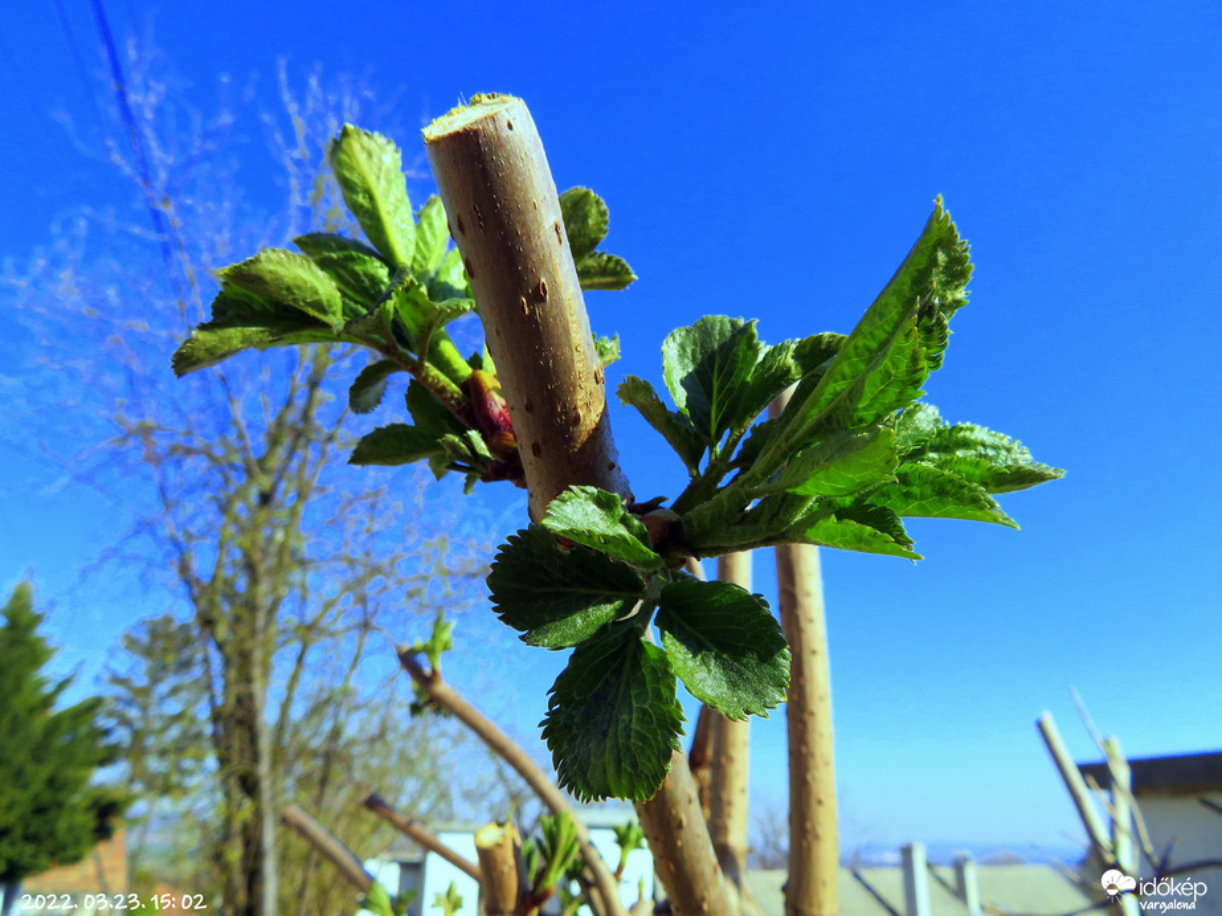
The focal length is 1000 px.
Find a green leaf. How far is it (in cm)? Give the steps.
Pixel: (894, 334)
Edges: (804, 437), (960, 238)
Span in the image = sqrt((960 - 804)**2 + (437 - 238)**2) = 253 px
Real span ~ 4.4 cm
Distance from the camera = focal length * real span / span in the image = 1000 * 4.4 / 253 = 17.4 cm
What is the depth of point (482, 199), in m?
0.198
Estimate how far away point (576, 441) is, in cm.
21.3
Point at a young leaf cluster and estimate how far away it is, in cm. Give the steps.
Pixel: (395, 311)
Edges: (224, 268), (613, 359)
Span in the image = sqrt((613 - 224)**2 + (359 - 268)**2) = 400 px
Real span ~ 10.0 cm
Distance from the camera = focal length * real span / span in the image = 1000 * 10.0 / 400 = 25.0 cm
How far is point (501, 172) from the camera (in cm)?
19.8
